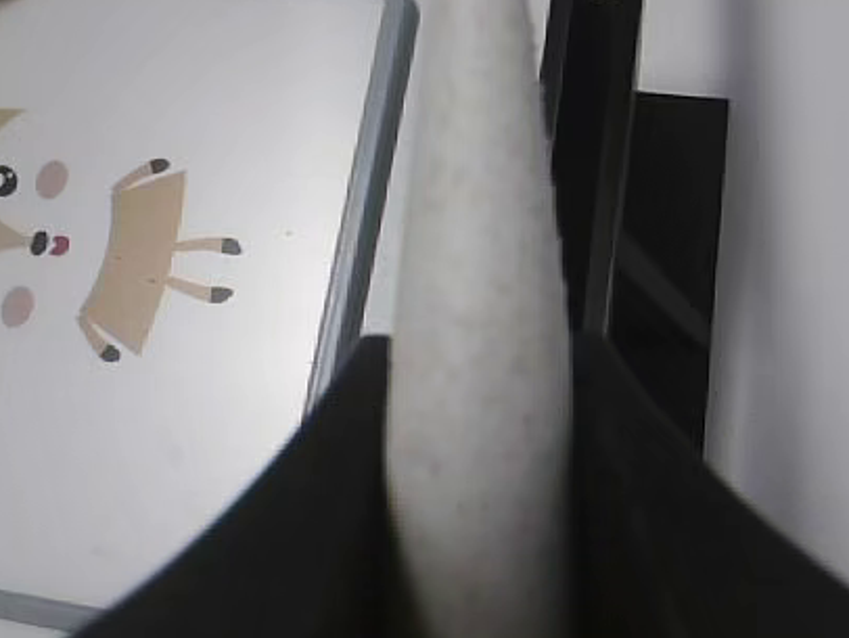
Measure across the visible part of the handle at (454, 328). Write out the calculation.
Physical size ~ 1.6 cm
Opposite edges: (393, 328), (567, 330)
Size in the image = sqrt((567 - 393)**2 + (330 - 328)**2) = 174 px
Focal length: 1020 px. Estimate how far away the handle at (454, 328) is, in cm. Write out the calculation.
Depth = focal length * physical size / size in the image = 1020 * 1.6 / 174 = 9.4 cm
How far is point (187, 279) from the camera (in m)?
0.329
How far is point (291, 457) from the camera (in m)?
0.090
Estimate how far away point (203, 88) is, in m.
0.346
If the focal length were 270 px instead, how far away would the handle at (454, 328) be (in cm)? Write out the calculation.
Depth = focal length * physical size / size in the image = 270 * 1.6 / 174 = 2.5 cm
